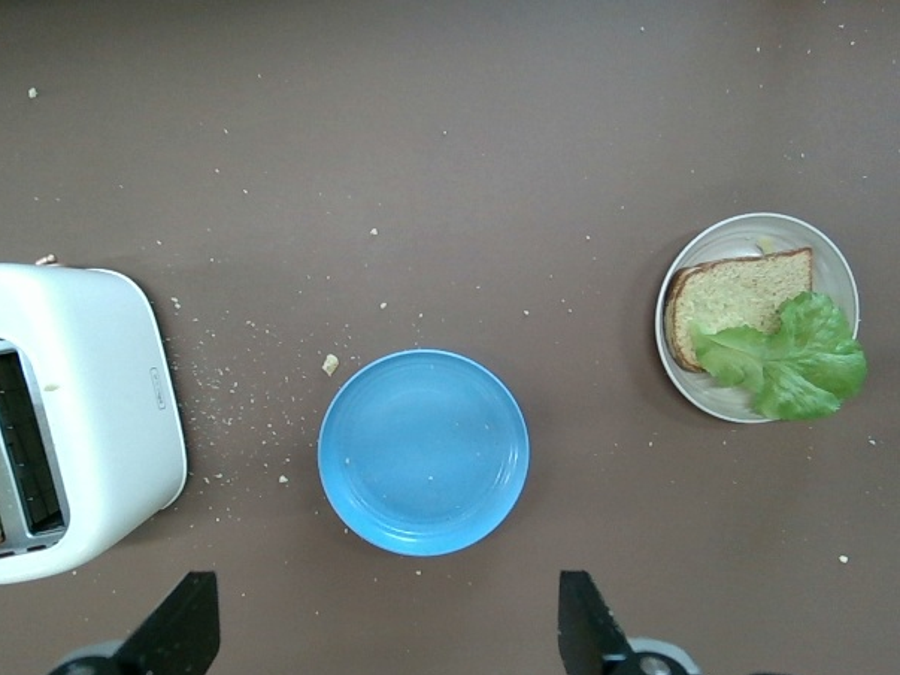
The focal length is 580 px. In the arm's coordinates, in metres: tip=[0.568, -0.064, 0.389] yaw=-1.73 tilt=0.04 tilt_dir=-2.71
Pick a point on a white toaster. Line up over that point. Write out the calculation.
White toaster: pixel (55, 350)
Spot straight below the gripper: (406, 380)
Offset right in the image ≈ -0.233 m
Offset up in the image ≈ 0.048 m
Image right, in the arm's axes = (cos(yaw), sin(yaw)) = (cos(-1.73), sin(-1.73)) = (-0.159, -0.987)
Image up, in the arm's axes = (-sin(yaw), cos(yaw)) = (0.987, -0.159)
Move = offset right × image right + offset up × image up = -0.233 × (-0.159, -0.987) + 0.048 × (0.987, -0.159) = (0.084, 0.222) m
New position = tip + move = (0.568, -0.064) + (0.084, 0.222) = (0.652, 0.158) m
Length of the move = √(0.084² + 0.222²) = 0.237 m
Lined up before the move (within 0.02 m)? 0.237 ≥ 0.02, so no
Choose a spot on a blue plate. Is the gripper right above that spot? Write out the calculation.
Blue plate: pixel (424, 436)
Spot straight below the gripper: (406, 380)
Offset right in the image ≈ 0.015 m
Offset up in the image ≈ -0.056 m
Image right, in the arm's axes = (cos(yaw), sin(yaw)) = (cos(-1.73), sin(-1.73)) = (-0.159, -0.987)
Image up, in the arm's axes = (-sin(yaw), cos(yaw)) = (0.987, -0.159)
Move = offset right × image right + offset up × image up = 0.015 × (-0.159, -0.987) + (-0.056) × (0.987, -0.159) = (-0.058, -0.006) m
New position = tip + move = (0.568, -0.064) + (-0.058, -0.006) = (0.510, -0.070) m
Length of the move = √((-0.058)² + (-0.006)²) = 0.058 m
Lined up (within 0.02 m)? 0.058 ≥ 0.02, so no
